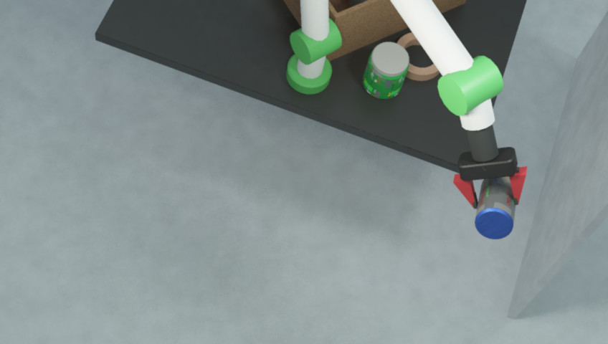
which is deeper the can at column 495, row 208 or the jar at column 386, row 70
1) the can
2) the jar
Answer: 2)
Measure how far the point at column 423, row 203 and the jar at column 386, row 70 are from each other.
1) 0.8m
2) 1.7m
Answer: 1)
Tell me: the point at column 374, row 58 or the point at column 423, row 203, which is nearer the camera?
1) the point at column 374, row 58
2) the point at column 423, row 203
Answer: 1)
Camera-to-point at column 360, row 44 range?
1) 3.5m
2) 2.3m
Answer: 2)
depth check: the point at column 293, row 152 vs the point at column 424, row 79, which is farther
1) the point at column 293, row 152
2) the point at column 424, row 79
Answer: 1)
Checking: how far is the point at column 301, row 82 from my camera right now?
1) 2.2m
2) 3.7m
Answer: 1)
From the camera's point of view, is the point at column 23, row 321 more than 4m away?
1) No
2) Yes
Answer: 1)
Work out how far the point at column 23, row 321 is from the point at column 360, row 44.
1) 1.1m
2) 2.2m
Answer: 1)
